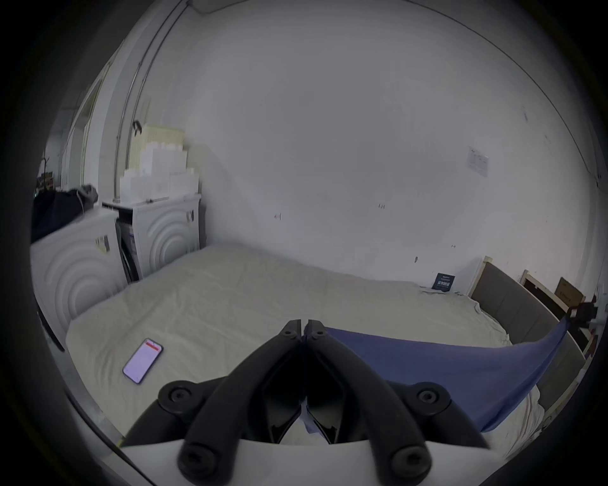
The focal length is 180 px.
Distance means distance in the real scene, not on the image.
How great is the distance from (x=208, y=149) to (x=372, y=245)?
4.569 ft

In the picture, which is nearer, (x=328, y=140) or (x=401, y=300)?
(x=401, y=300)

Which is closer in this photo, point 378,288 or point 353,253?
point 378,288

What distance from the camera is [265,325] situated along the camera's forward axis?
607 millimetres

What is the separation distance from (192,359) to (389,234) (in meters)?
1.18

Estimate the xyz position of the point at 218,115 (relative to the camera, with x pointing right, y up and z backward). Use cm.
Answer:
(-65.5, 97.5, -103.9)

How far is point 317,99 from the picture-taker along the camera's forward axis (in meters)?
0.89

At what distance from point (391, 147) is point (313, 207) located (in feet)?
2.04

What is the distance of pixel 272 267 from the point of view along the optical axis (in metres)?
1.05

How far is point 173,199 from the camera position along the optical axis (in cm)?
91.6

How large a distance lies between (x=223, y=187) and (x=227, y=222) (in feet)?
0.88

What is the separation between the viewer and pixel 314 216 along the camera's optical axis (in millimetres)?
1130

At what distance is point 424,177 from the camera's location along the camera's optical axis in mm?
908

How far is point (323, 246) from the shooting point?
117.2cm

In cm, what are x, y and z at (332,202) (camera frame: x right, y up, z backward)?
(17.3, 25.8, -108.1)

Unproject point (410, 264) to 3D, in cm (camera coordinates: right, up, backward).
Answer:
(71.9, -13.9, -108.2)

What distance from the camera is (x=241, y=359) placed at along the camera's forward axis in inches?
17.73

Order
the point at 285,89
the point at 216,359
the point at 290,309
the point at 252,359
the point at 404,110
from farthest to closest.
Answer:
1. the point at 285,89
2. the point at 404,110
3. the point at 290,309
4. the point at 216,359
5. the point at 252,359

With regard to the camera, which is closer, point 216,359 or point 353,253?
point 216,359

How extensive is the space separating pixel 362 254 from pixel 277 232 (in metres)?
0.59

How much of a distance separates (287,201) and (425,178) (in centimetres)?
89.9

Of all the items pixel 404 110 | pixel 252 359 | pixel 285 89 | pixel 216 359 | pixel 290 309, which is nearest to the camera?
pixel 252 359

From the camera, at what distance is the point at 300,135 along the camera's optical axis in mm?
995
